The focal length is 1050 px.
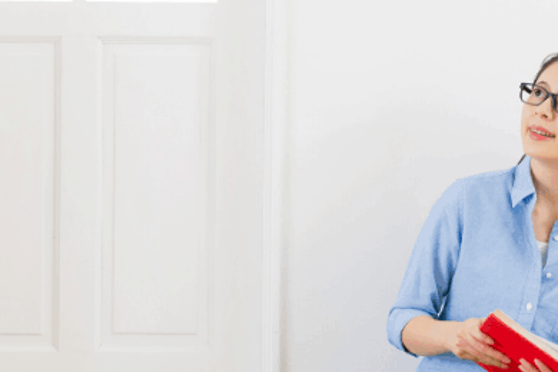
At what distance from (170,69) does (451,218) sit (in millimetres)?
738

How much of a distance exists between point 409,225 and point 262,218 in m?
0.32

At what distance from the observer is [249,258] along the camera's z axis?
232 centimetres

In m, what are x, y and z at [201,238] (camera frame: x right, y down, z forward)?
(-0.17, 0.12, 2.32)

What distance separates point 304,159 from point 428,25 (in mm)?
400

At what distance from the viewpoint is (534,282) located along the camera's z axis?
192 centimetres

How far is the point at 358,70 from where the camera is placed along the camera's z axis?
2.27 metres

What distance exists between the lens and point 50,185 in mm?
2327

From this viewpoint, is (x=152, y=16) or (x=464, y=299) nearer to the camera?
(x=464, y=299)

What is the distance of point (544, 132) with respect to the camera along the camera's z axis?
1.90 meters

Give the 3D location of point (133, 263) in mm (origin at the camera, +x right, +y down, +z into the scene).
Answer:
(-320, 172, 2330)

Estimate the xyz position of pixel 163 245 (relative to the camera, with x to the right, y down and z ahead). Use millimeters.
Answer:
(-254, 131, 2325)

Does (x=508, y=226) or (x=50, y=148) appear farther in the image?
(x=50, y=148)

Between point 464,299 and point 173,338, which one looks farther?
point 173,338

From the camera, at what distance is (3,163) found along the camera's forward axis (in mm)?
2325

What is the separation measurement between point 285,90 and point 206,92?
18cm

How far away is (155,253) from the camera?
7.64ft

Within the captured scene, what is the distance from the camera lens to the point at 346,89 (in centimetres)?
227

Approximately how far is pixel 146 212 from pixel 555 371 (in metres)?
1.03

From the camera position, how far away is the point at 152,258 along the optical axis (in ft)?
7.64

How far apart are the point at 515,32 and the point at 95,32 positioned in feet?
3.03
